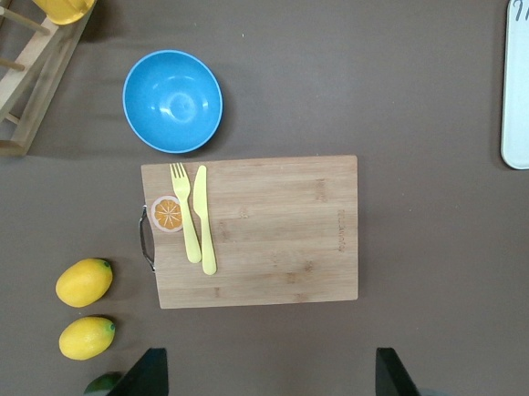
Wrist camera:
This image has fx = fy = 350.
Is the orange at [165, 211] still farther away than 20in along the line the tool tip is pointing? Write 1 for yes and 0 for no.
0
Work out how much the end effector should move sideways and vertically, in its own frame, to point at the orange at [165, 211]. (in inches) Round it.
Left: 7in / up: 2in.
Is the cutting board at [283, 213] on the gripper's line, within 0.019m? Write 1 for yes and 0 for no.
0
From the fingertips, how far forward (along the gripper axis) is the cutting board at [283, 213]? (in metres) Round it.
Approx. 0.39m.
